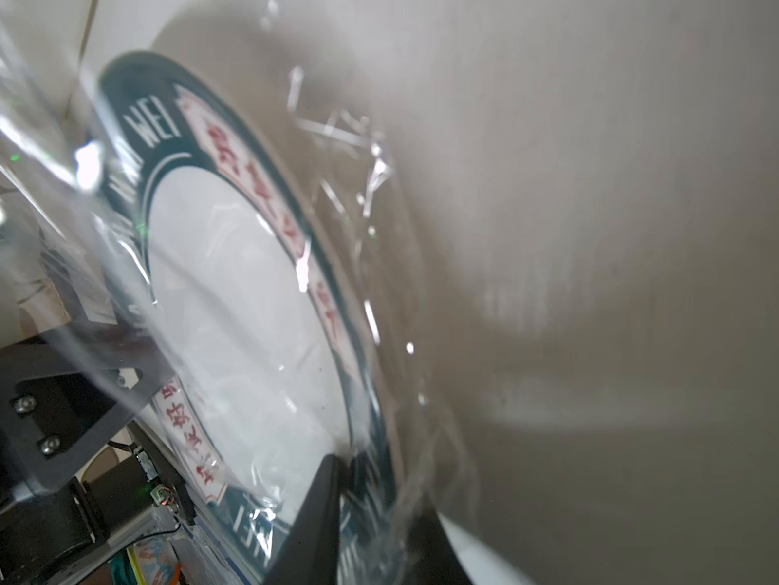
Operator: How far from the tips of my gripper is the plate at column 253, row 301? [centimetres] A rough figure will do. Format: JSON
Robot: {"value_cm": 6}
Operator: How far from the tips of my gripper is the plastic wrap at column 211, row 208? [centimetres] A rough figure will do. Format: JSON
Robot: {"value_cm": 8}
